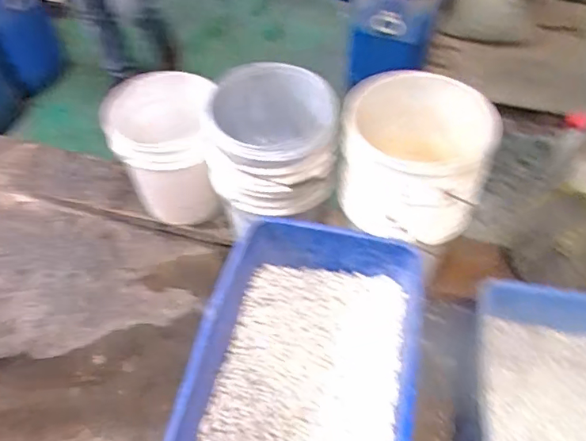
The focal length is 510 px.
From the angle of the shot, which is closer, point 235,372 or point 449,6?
point 235,372

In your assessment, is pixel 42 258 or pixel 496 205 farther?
pixel 496 205

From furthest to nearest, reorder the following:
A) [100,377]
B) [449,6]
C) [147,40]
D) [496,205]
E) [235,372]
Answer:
[449,6] → [147,40] → [496,205] → [100,377] → [235,372]

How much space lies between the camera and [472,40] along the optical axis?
2541 millimetres

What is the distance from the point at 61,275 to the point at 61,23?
1.507m

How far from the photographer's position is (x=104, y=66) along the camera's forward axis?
228.7cm

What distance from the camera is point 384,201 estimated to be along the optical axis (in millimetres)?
1157

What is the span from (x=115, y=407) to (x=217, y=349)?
1.256ft

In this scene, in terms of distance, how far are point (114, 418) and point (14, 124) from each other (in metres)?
1.526

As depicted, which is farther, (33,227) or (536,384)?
(33,227)

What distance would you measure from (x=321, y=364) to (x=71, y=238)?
3.047ft

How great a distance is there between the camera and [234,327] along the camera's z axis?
1252 millimetres

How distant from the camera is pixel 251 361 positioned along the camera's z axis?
1.239m

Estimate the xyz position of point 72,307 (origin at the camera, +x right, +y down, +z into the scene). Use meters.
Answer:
(-0.642, 0.253, 1.482)

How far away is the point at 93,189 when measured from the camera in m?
1.710

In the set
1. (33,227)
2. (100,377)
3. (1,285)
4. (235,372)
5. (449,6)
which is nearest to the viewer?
(235,372)

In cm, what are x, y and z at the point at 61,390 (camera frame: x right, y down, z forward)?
(-61.4, 45.0, 134.9)

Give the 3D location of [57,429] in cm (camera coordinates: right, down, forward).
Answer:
(-59.8, 53.0, 129.2)

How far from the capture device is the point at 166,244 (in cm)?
163.9

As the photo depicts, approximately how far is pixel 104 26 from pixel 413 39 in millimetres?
1345

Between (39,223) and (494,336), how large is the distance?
144.1 cm

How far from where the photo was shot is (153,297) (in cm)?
151.6

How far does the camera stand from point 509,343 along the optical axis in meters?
1.301
